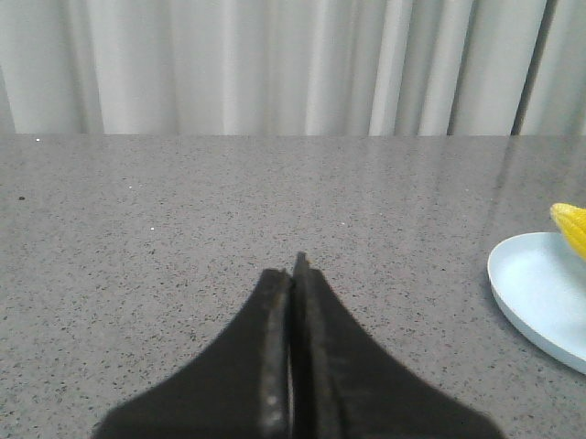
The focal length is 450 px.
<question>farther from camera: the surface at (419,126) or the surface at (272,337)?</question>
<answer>The surface at (419,126), by depth.</answer>
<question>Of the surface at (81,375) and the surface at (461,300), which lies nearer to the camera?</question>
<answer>The surface at (81,375) is closest.</answer>
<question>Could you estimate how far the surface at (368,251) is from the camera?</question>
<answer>That's 43.8 cm.</answer>
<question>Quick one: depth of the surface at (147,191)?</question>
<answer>Depth: 52.9 cm.</answer>
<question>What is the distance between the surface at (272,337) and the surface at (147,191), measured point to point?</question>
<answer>They're about 47.8 cm apart.</answer>
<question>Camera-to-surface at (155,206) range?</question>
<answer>Depth: 50.0 cm.</answer>
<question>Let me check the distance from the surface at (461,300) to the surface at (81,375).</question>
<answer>~29.4 cm</answer>
